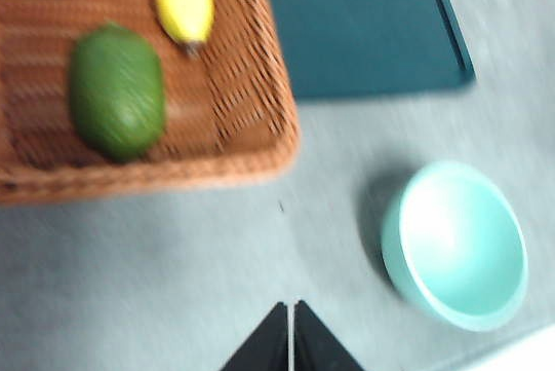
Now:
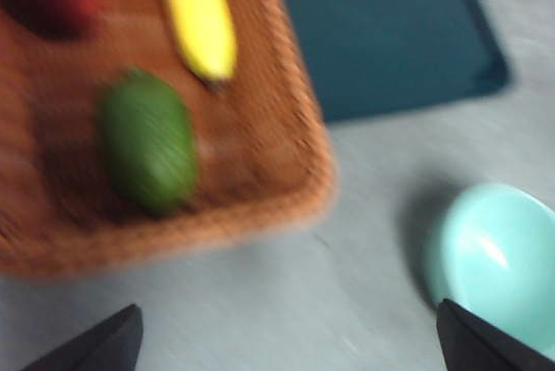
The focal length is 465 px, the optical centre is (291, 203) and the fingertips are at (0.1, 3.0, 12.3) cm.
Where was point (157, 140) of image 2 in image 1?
[130, 88]
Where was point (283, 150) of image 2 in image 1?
[250, 112]
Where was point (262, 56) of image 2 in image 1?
[237, 23]
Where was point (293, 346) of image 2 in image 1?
[246, 300]
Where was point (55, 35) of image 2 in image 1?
out of view
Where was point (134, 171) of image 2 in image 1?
[103, 115]
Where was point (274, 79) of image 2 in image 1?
[247, 45]
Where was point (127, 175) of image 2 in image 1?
[95, 118]
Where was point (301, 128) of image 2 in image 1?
[269, 91]
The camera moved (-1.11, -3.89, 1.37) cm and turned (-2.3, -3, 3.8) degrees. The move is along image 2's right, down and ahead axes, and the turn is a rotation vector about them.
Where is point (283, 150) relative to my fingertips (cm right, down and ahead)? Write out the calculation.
Same point in image 1: (250, 112)
Lens distortion: small
With the camera's turn undone = (250, 112) rotated by (2.3, 3, -3.8) degrees = (268, 95)
Shift in y = 95 - 150 = -55 px
Pixels from centre = 95 - 203 = -108 px
Depth = (focal length * move down - pixels from centre * move ahead) / shift = (465 * (-3.89) - (-108) * 1.37) / (-55) = (-1808.85 - (-147.96)) / (-55) = -1660.89 / (-55) = 30.2 cm
Right of the camera = (x - centre x) * depth / focal length = (283 - 291) * 30.2 / 465 = -0.5 cm
Down from the camera = (y - centre y) * depth / focal length = (150 - 203) * 30.2 / 465 = -3.4 cm
From the fingertips = (right, down, depth) - fingertips = (-0.5, -3.4, 30.2) - (0.1, 3.0, 12.3) = (-0.6, -6.4, 17.9) cm
Is that point where the fingertips would close? no
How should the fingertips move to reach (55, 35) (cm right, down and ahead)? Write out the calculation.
Same point in image 1: out of view, so can't triangulate
Estimated depth ≈ 28.5 cm
Right of the camera = (x - centre x) * depth / focal length = (55 - 291) * 28.5 / 465 = -14.5 cm
Down from the camera = (y - centre y) * depth / focal length = (35 - 203) * 28.5 / 465 = -10.3 cm
From the fingertips = (right, down, depth) - fingertips = (-14.5, -10.3, 28.5) - (0.1, 3.0, 12.3) = (-14.6, -13.3, 16.2) cm
Is that point where the fingertips would close? no
